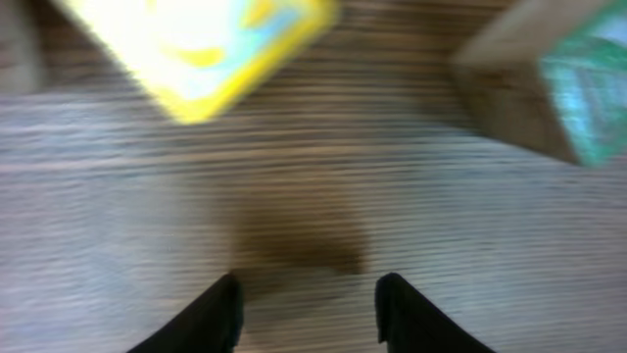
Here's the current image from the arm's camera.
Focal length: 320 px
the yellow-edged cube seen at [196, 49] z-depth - 0.049 meters
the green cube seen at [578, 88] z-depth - 0.063 meters
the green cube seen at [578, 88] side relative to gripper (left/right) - right
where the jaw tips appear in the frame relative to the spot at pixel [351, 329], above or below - above
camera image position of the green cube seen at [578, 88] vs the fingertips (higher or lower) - higher
